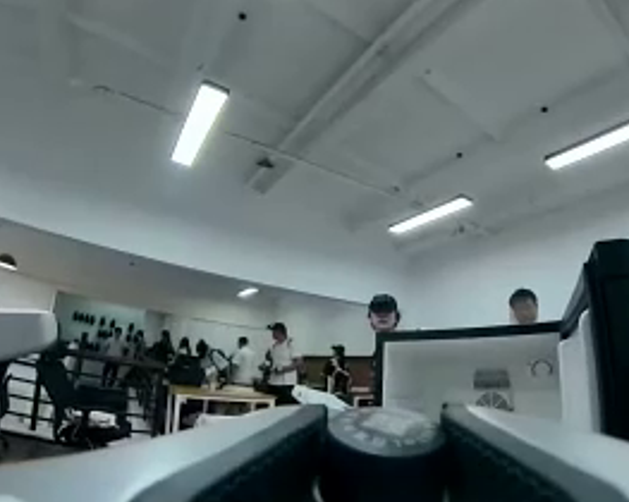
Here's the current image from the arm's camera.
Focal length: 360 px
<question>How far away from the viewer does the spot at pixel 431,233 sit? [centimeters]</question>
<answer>535.6</answer>
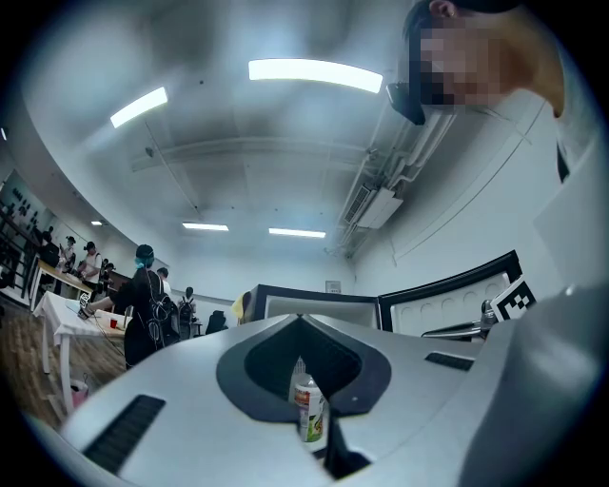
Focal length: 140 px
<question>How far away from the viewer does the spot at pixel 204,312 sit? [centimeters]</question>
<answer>342.1</answer>
